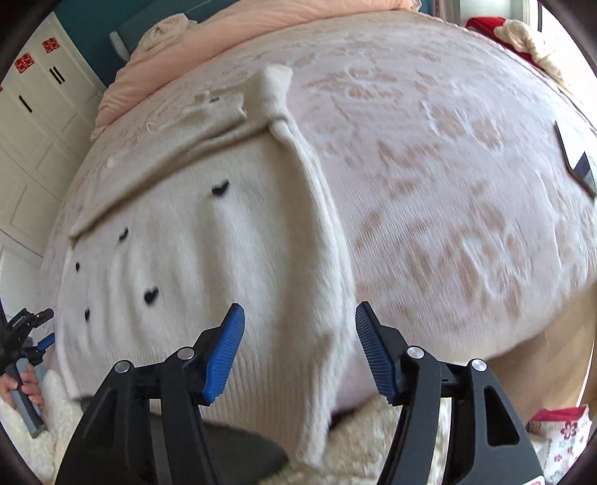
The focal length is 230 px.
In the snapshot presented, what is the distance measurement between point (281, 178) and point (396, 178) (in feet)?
0.336

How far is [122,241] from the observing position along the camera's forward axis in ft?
0.786

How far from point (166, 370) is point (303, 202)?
15.4 centimetres

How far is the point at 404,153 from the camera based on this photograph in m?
0.192

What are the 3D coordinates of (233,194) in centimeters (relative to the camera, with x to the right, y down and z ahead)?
(-6.3, -5.4, 21.2)

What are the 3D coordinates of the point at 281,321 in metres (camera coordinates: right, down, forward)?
(-0.012, 0.047, 0.151)

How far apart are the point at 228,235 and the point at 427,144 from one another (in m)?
0.212

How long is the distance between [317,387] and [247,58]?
0.727m

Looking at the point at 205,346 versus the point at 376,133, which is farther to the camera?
the point at 376,133

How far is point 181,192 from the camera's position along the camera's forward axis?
0.775ft

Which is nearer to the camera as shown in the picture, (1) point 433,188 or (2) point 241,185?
(1) point 433,188

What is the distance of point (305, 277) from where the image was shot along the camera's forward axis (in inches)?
5.99

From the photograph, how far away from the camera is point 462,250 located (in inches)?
5.53

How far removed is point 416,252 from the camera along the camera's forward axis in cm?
15.1

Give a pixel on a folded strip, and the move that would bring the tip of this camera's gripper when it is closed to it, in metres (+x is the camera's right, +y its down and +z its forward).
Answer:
(317, 209), offset (0.013, -0.068, 0.045)

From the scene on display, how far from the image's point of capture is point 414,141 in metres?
0.196

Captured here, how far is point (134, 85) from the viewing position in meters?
0.591

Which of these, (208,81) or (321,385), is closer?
(321,385)
